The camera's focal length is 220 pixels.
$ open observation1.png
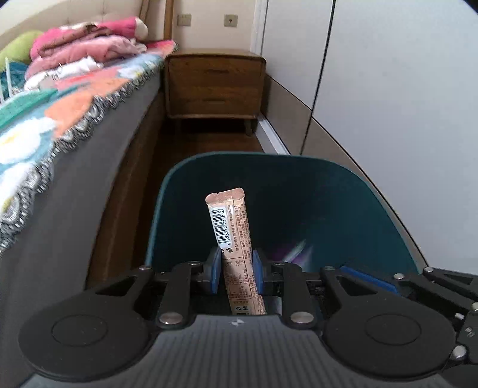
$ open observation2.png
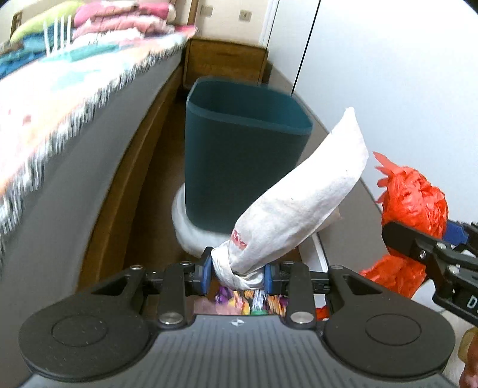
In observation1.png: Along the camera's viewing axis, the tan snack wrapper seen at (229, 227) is 13cm out.
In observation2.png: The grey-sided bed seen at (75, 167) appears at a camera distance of 24cm.
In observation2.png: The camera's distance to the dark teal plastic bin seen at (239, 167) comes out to 38cm.
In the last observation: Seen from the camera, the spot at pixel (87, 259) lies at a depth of 28cm.
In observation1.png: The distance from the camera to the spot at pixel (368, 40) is 33cm.
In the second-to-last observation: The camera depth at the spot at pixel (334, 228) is 27cm.
